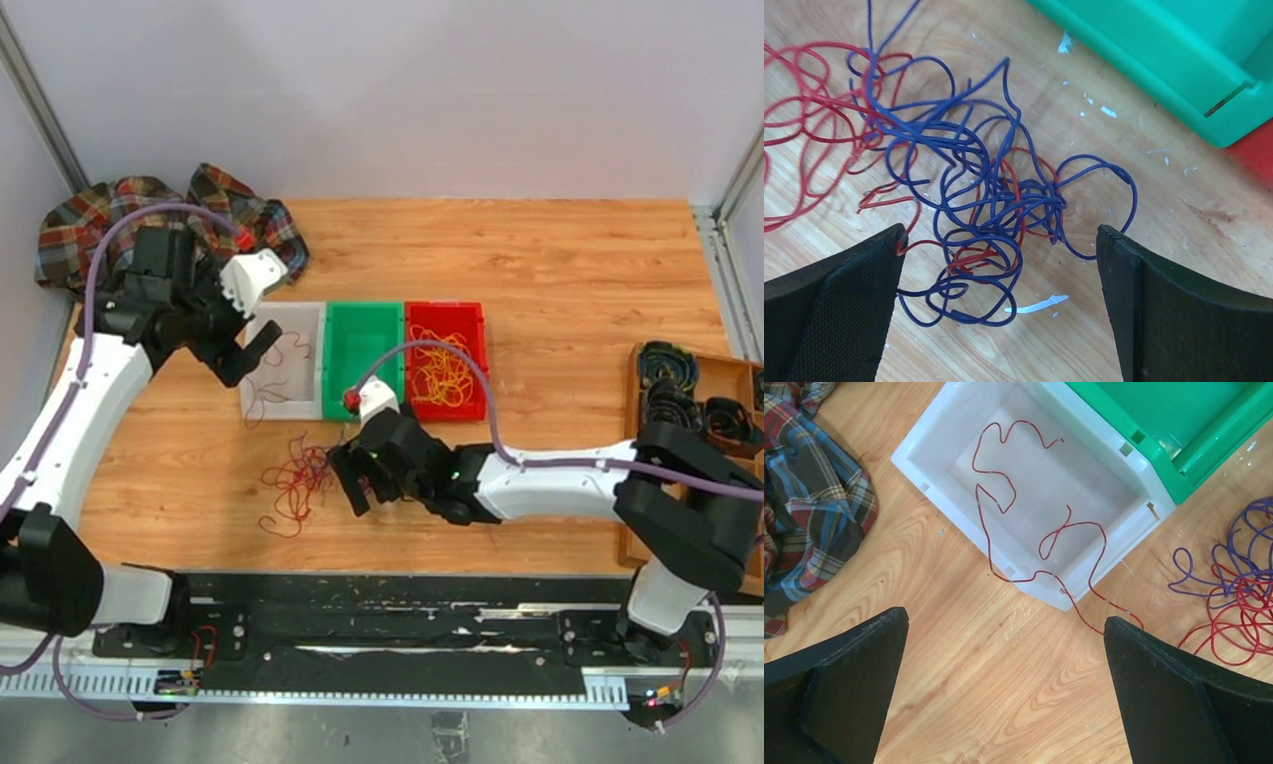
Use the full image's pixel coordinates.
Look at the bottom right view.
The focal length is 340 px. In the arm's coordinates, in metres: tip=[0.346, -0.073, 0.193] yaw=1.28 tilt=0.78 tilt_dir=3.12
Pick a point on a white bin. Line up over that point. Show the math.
White bin: at (1037, 489)
Spot straight below the gripper: (1047, 580)
Error right in the image ≈ -0.019 m
Error up in the image ≈ 0.076 m
Image right, in the arm's axes = (cos(yaw), sin(yaw)) = (cos(1.28), sin(1.28)) = (0.287, 0.958)
Image up, in the arm's axes = (-sin(yaw), cos(yaw)) = (-0.958, 0.287)
Move = error right × image right + error up × image up = -0.019 × (0.287, 0.958) + 0.076 × (-0.958, 0.287) = (-0.078, 0.004) m
Goal = tip + move = (0.346, -0.073) + (-0.078, 0.004) = (0.268, -0.069) m
Distance to move = √((-0.078)² + 0.004²) = 0.078 m
Lined up before the move (within 0.02 m)? 0.078 ≥ 0.02, so no
